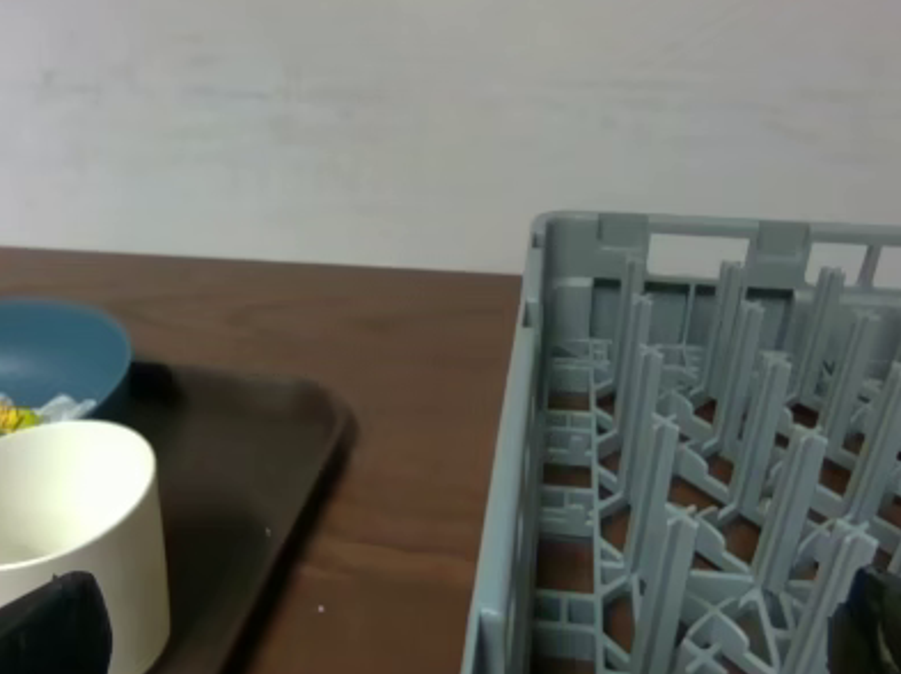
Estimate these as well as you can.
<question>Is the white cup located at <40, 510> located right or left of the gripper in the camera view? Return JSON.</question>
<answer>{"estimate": "left"}</answer>
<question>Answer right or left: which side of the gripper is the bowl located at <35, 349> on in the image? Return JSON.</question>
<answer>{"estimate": "left"}</answer>
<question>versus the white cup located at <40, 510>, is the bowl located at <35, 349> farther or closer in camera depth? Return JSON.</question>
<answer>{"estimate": "farther"}</answer>
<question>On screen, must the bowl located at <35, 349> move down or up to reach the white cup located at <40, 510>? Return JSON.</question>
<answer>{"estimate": "down"}</answer>
